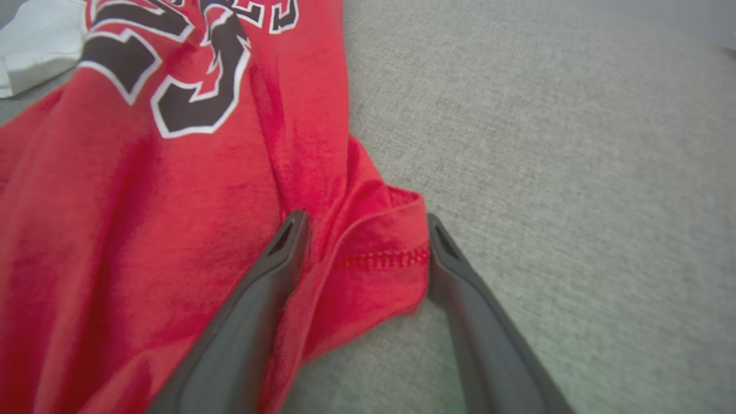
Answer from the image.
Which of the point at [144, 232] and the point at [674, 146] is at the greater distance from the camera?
point at [674, 146]
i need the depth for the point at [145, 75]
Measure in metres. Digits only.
0.105
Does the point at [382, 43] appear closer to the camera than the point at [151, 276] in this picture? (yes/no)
No.
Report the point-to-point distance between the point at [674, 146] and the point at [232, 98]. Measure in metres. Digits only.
0.192
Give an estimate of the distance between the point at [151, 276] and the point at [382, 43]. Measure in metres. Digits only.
0.155
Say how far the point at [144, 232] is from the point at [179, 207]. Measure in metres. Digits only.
0.013
